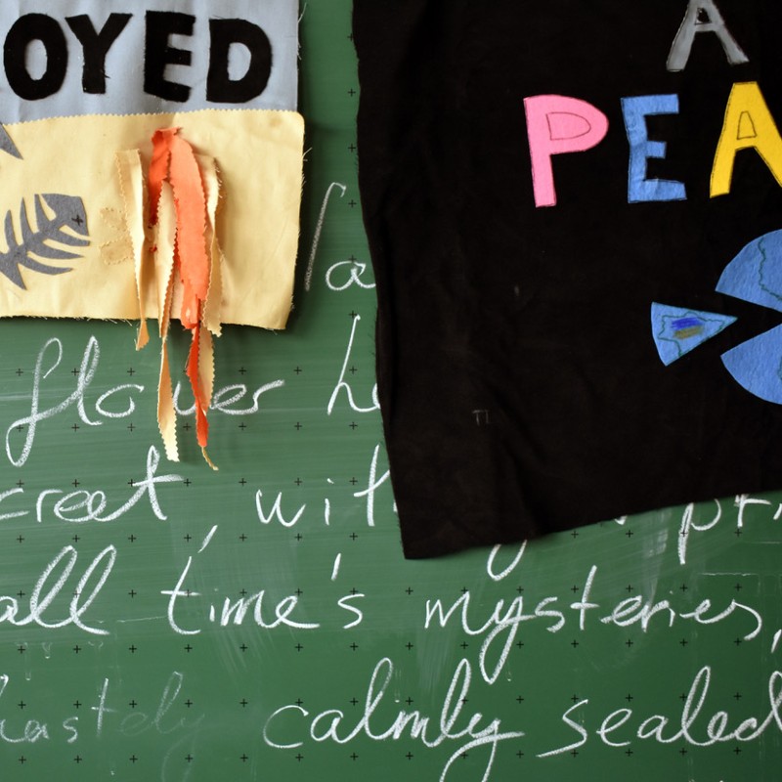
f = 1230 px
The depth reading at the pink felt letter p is 1.09 m.
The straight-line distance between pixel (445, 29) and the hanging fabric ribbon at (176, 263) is 0.31 m.
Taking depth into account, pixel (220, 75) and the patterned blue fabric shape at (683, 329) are 0.47 m apart.
